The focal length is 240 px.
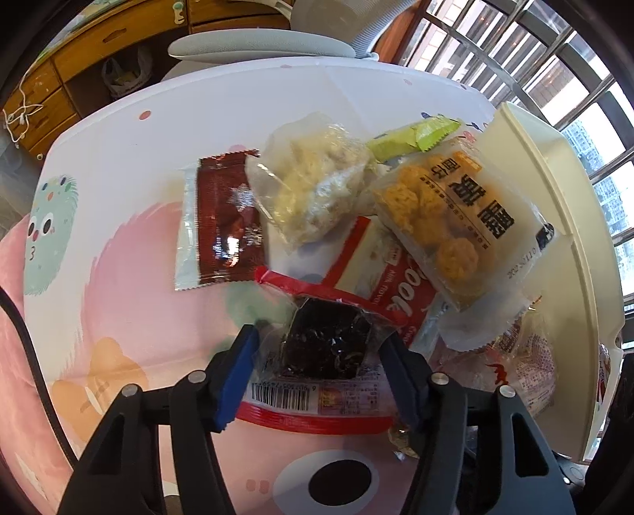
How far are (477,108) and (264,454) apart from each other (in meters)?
0.472

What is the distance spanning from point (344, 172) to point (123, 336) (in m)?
0.163

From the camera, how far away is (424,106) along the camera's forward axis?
0.696 ft

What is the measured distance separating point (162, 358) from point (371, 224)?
0.480 feet

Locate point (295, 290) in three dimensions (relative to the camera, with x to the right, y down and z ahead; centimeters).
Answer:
(-1.0, 1.1, 11.9)

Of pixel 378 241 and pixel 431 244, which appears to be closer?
pixel 431 244

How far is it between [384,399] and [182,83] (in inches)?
12.46

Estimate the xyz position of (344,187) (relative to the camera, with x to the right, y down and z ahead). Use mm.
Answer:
(16, -44, 127)

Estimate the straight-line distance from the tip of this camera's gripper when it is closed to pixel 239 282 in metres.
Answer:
0.050

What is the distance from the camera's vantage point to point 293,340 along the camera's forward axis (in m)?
0.112

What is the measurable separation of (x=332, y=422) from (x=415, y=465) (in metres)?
0.079

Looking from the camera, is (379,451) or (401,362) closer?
(401,362)

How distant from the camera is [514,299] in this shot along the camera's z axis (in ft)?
0.309

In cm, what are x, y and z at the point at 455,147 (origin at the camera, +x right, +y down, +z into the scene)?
(8.5, -7.4, 11.6)

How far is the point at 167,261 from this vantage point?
0.414 ft

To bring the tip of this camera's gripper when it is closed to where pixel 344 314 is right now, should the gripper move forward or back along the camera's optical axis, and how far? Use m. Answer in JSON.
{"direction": "back", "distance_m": 0.023}

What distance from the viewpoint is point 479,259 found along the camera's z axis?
0.096 meters

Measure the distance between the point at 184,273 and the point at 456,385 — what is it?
138mm

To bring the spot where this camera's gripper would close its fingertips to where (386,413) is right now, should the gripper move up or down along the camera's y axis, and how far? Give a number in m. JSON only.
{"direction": "down", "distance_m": 0.049}

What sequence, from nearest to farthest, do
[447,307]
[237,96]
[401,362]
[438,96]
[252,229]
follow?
[401,362] → [447,307] → [252,229] → [237,96] → [438,96]

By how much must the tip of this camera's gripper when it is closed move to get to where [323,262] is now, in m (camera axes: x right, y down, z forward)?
(0.005, -0.039, 0.012)

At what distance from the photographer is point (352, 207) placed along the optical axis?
0.137 m

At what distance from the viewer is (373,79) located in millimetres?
209

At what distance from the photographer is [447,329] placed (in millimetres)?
103

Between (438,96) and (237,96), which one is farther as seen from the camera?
(438,96)

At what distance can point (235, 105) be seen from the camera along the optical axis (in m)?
0.165

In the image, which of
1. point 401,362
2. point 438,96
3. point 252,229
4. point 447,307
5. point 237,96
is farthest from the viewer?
point 438,96
